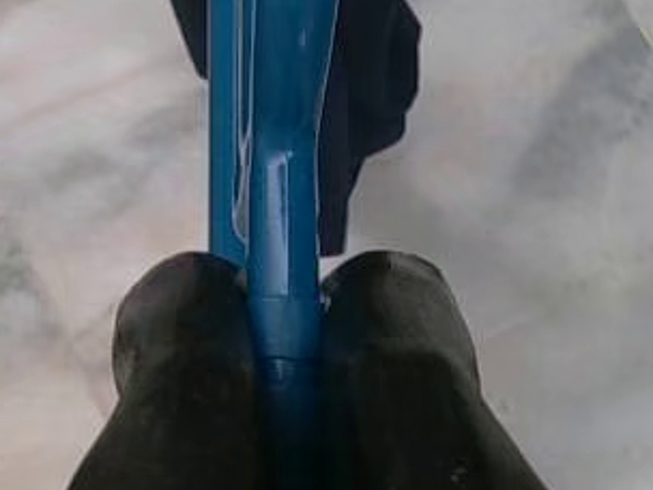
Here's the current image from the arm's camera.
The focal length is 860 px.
Query: What is the depth value of the spot at (576, 7)? Use cm. Roughly is fine.
Result: 78 cm
Query: Camera-wise, the spot at (273, 310) or the spot at (636, 22), which is closer?
Result: the spot at (273, 310)
Query: How far do you reckon the spot at (387, 224) is from the spot at (273, 310)? Use cm. Roughly is fine.
Result: 69 cm
